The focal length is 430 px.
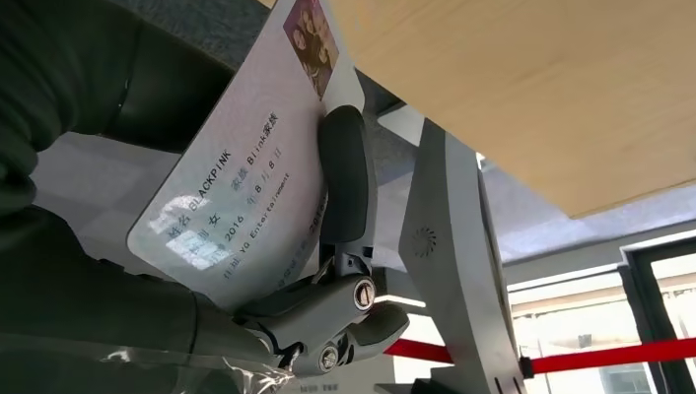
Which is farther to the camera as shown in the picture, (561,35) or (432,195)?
(432,195)

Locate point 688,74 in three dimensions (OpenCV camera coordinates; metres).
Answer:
(0.235, -0.085, 0.304)

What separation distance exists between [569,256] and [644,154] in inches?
129.76

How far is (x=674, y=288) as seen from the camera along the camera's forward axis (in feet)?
10.11

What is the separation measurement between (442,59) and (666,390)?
3515 mm

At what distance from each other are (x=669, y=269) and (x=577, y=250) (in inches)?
24.01

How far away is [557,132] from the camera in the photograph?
35.6 cm

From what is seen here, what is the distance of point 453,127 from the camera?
33.9cm

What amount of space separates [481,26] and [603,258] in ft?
11.40

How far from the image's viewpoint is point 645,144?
0.38 meters

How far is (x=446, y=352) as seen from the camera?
1157mm

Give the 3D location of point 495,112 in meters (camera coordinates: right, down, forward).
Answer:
(0.111, -0.063, 0.326)

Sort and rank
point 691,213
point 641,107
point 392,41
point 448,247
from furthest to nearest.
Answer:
point 691,213
point 448,247
point 641,107
point 392,41

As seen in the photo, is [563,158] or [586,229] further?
[586,229]

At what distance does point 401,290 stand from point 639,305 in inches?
67.44

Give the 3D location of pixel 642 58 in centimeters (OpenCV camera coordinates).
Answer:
(19.2, -9.0, 28.6)

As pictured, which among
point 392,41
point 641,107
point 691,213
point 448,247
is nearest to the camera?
point 392,41

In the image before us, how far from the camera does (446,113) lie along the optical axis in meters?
0.32

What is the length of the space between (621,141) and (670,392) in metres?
3.32

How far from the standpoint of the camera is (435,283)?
1.23 meters

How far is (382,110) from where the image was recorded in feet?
5.04

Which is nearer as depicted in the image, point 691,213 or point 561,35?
point 561,35

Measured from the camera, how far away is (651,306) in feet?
10.05
